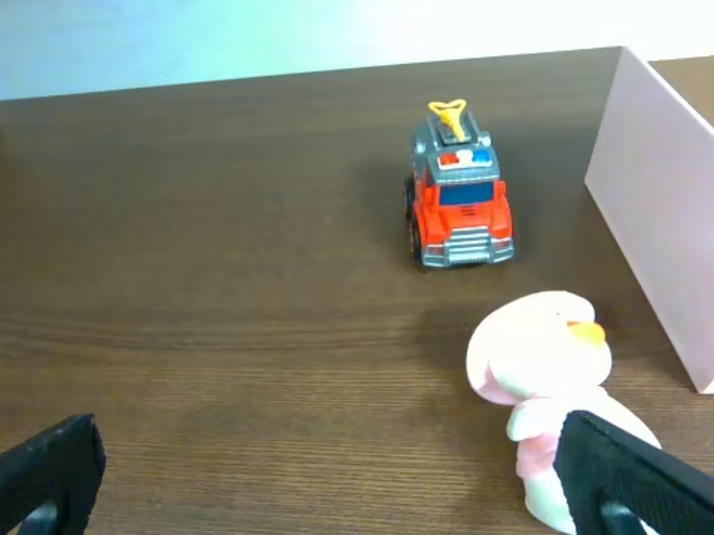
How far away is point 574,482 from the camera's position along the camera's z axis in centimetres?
9.2

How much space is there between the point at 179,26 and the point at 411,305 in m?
0.480

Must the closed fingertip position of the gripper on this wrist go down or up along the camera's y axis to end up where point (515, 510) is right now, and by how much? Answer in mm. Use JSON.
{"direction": "down", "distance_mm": 72}

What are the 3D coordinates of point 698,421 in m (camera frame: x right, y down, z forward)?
(0.161, 0.073, 0.234)

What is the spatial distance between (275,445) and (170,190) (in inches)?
10.80

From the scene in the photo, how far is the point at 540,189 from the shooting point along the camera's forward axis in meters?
0.377

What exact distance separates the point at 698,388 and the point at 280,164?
345 mm

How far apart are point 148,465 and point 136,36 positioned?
1.767ft

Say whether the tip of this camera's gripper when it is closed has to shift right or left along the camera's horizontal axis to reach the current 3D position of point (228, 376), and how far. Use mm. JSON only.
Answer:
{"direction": "left", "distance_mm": 69}

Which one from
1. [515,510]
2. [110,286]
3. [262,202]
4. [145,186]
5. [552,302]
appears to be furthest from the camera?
[145,186]

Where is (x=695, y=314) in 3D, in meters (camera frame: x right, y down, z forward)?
(0.169, 0.023, 0.247)

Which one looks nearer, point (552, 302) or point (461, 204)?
point (552, 302)

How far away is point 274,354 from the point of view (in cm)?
28.4

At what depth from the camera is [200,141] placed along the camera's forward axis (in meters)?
0.487

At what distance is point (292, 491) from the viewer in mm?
225

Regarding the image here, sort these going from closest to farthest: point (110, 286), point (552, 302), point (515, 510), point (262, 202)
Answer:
1. point (515, 510)
2. point (552, 302)
3. point (110, 286)
4. point (262, 202)

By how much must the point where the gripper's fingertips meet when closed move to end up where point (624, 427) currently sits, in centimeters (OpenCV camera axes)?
(11.3, 3.1, 10.4)

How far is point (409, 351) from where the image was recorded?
0.278 meters

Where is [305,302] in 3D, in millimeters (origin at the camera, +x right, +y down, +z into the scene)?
(-34, 23, 312)

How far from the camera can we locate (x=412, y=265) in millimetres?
329

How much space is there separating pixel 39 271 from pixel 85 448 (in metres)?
0.338

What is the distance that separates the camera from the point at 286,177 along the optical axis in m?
0.422

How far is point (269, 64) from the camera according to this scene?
59.4 centimetres

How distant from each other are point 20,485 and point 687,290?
28.6 centimetres

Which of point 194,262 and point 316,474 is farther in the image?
point 194,262

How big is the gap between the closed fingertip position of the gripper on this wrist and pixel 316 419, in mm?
164

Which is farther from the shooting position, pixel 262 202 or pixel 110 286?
pixel 262 202
